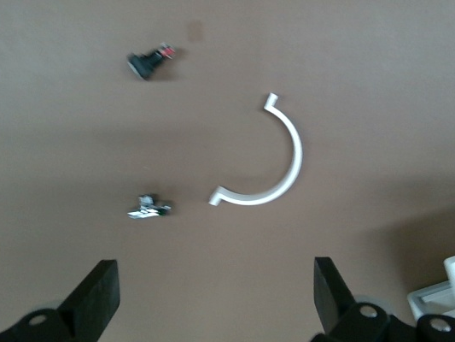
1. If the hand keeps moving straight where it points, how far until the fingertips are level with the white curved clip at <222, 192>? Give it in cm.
34.8 cm.
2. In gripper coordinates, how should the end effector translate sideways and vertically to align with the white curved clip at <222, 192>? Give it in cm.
1.6 cm left, then 4.9 cm down.
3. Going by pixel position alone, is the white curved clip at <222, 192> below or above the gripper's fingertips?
Above.
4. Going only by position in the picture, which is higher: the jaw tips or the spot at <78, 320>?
The jaw tips.
